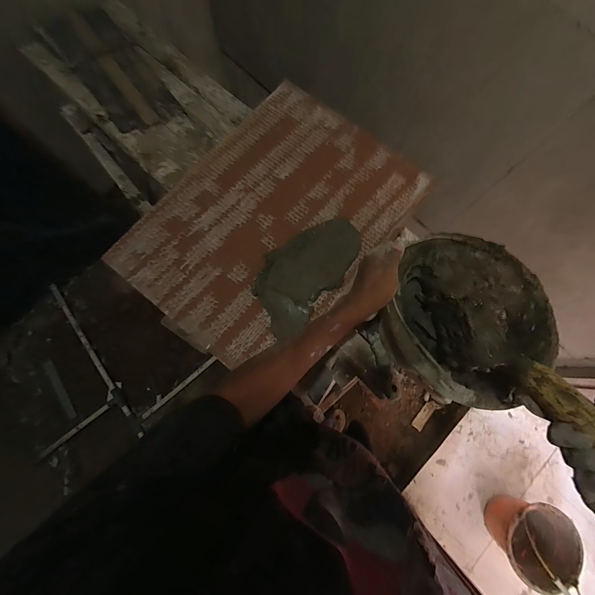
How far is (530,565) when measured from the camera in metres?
1.086

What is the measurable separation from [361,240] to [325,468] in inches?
16.57

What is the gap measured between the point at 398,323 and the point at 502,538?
1.431 meters

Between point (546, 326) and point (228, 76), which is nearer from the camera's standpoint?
point (546, 326)

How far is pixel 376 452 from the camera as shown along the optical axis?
4.513 feet

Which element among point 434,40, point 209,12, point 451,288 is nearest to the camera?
point 451,288

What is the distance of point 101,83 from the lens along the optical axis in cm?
71.5

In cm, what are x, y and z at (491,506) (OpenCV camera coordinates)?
(85.0, 91.6, 121.7)

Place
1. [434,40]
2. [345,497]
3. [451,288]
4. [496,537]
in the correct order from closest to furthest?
1. [345,497]
2. [451,288]
3. [434,40]
4. [496,537]

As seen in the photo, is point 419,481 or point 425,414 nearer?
point 419,481

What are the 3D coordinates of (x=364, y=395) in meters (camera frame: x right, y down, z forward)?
(0.343, 0.501, 1.421)

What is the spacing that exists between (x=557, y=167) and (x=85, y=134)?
1168 millimetres

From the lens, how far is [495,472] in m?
1.266

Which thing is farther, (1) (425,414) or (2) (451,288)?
(1) (425,414)

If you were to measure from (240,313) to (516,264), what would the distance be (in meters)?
0.479

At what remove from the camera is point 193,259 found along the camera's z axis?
58.0 centimetres

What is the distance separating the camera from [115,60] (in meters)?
0.743

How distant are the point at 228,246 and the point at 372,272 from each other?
0.328m

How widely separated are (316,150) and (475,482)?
1.522 meters

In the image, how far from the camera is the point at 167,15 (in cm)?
96.5

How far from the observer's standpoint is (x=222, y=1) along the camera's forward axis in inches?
39.51

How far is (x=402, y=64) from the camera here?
702 millimetres

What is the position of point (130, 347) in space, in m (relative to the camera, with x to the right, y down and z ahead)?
(-0.901, 0.269, 1.497)
